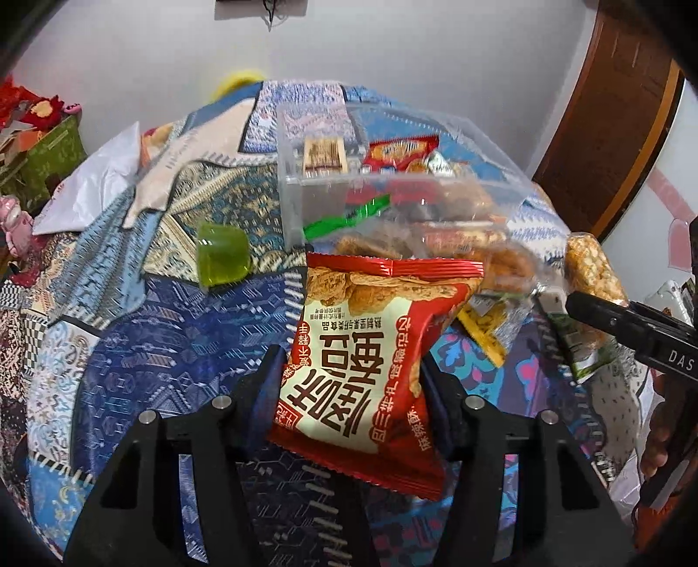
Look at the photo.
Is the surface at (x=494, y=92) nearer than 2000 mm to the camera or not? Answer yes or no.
yes
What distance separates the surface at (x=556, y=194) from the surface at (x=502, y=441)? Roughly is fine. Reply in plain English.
The direct distance between the surface at (x=556, y=194) and the surface at (x=502, y=441) works out to 2227 mm.
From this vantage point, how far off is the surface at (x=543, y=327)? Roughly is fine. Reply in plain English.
The distance between the lens and the surface at (x=543, y=327) is 187 mm.
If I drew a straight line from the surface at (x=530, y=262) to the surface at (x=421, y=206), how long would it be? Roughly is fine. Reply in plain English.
The 3D distance between the surface at (x=530, y=262) and the surface at (x=421, y=206) comes to 102 mm.
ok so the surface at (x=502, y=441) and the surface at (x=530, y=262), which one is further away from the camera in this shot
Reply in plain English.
In terms of distance to the camera, between the surface at (x=502, y=441) and the surface at (x=530, y=262) the larger belongs to the surface at (x=530, y=262).
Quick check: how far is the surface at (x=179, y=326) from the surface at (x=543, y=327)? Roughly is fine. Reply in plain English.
The distance separating the surface at (x=179, y=326) and the surface at (x=543, y=327) is roughly 294 mm.
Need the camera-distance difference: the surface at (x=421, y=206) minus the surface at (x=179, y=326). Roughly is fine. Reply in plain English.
Relative to the camera, the surface at (x=421, y=206) is deeper than the surface at (x=179, y=326) by 52 mm.
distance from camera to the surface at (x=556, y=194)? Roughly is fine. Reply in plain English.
In this image, the depth of the surface at (x=556, y=194) is roughly 1514 mm.
